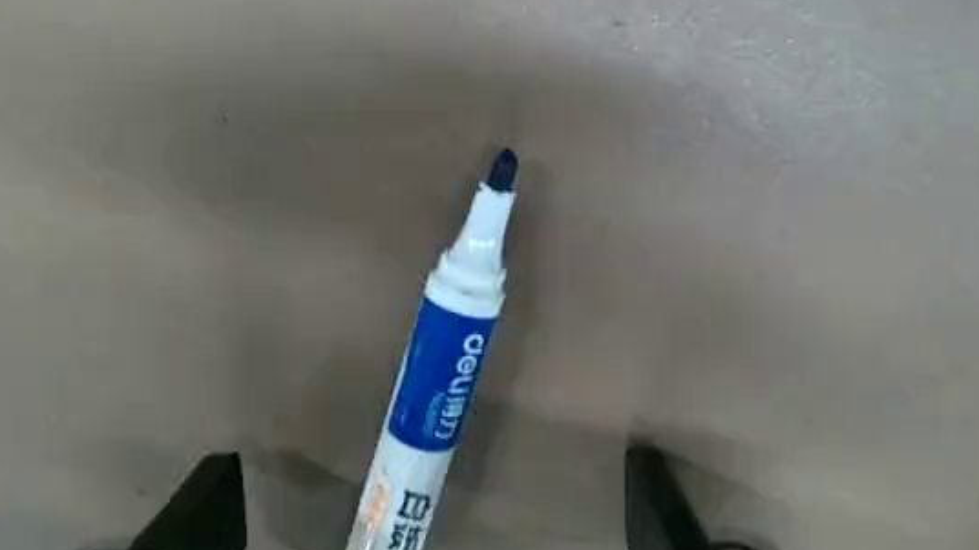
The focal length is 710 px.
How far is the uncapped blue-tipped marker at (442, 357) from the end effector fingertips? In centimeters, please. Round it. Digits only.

4

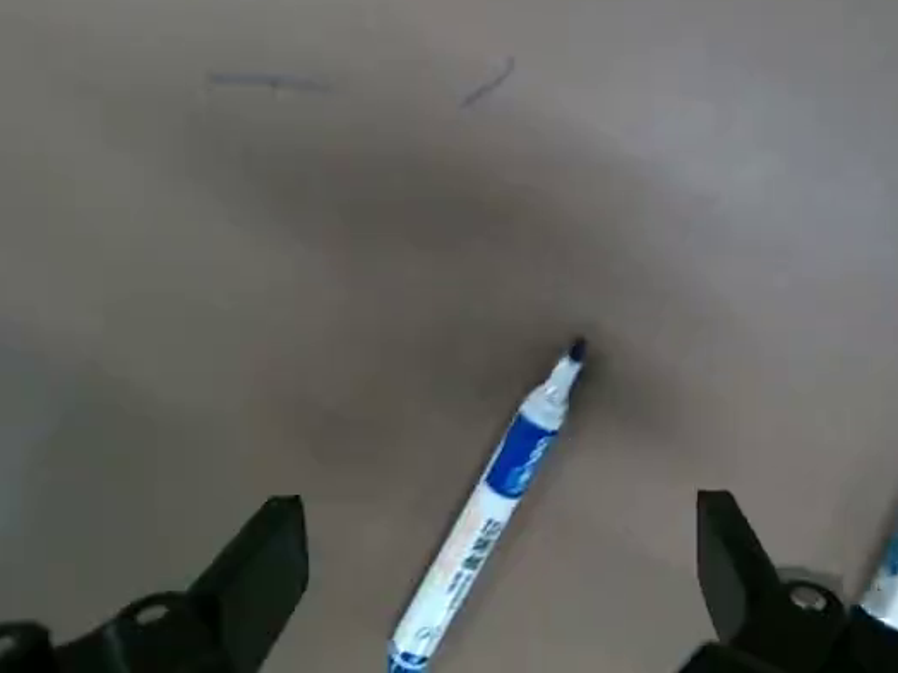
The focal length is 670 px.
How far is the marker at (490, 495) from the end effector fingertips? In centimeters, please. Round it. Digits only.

7

